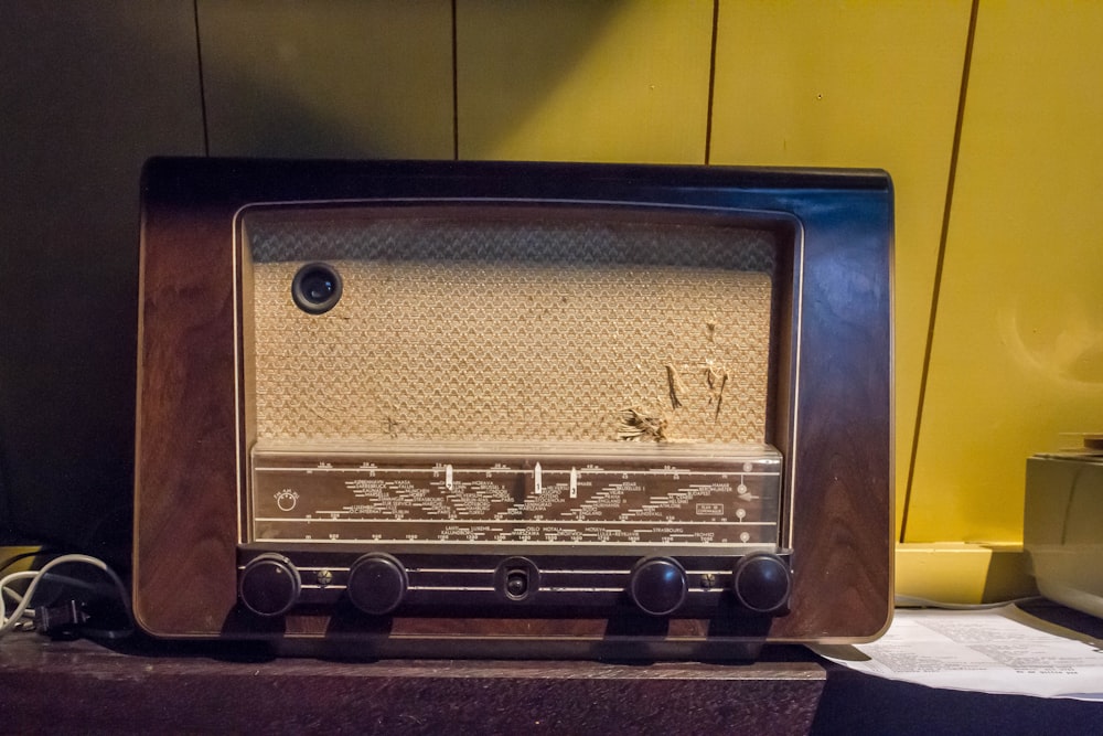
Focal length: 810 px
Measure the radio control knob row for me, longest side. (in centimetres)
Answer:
38.9 cm, roughly.
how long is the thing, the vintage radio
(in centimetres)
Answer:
My estimate is 54.8 cm.
